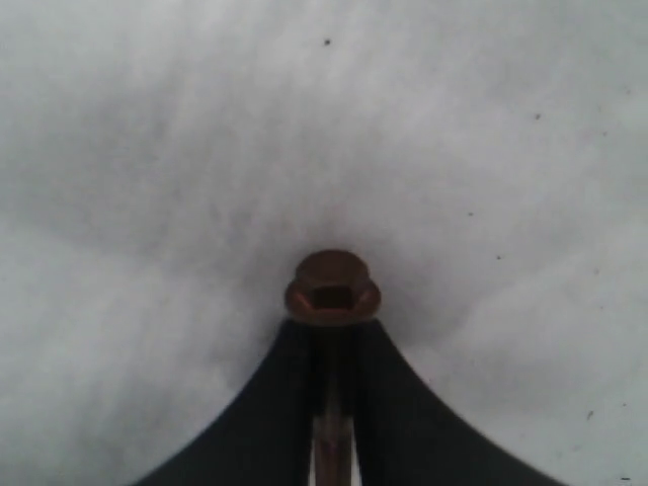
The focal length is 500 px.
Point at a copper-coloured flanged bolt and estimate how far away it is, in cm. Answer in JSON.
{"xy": [331, 291], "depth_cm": 10.6}
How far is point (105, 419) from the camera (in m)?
0.12
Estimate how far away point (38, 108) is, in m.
0.09
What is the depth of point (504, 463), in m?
0.06
